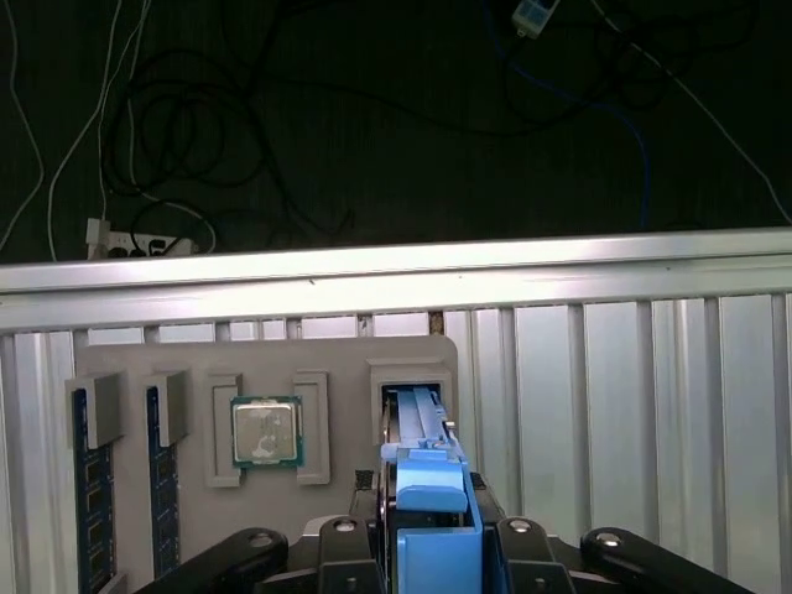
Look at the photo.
<question>Judging by the image, how wide do you think the square silver processor chip is? Answer in a sentence.</question>
<answer>It's about 3.3 centimeters across.</answer>
<question>From this vantage point, how far off is the square silver processor chip? Answer in a sentence.</question>
<answer>It's 25.4 centimeters away.</answer>
